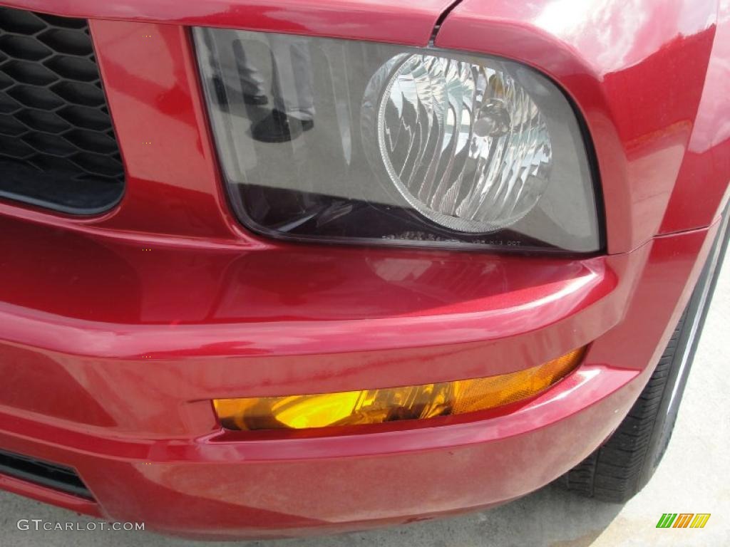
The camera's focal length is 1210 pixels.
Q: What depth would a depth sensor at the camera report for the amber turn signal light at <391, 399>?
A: 115 centimetres
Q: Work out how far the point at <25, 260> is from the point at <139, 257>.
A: 11 centimetres
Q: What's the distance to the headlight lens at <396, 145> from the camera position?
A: 113 centimetres
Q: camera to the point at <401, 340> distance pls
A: 110 centimetres
